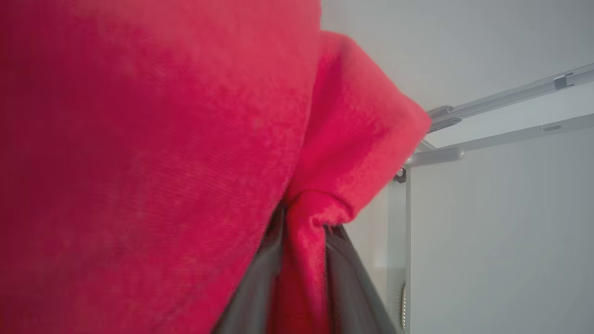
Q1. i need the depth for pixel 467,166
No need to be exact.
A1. Around 27 in

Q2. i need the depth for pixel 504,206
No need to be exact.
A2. Around 24 in

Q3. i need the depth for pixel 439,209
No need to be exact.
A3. Around 28 in

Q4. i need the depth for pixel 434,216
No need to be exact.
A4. Around 28 in

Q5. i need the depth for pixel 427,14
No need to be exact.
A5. Around 16 in

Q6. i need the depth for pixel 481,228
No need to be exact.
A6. Around 24 in

